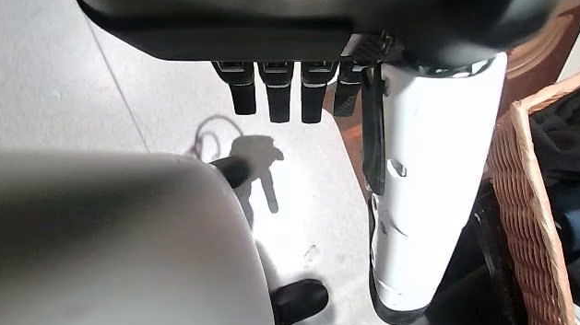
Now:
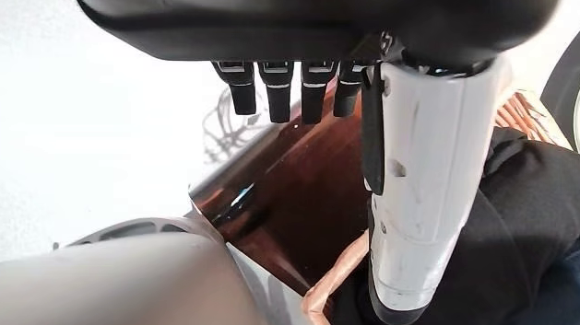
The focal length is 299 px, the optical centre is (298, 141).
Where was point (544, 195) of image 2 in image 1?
out of view
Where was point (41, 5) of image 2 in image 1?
out of view
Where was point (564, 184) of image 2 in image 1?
out of view
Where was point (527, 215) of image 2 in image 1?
out of view
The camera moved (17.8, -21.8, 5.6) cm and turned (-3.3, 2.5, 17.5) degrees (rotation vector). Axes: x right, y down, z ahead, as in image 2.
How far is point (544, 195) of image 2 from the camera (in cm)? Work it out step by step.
Match in image 1: out of view, so can't triangulate
Estimated depth ≈ 23.8 cm
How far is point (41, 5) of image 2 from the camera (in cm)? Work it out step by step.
Match in image 1: out of view, so can't triangulate
Estimated depth ≈ 56.4 cm
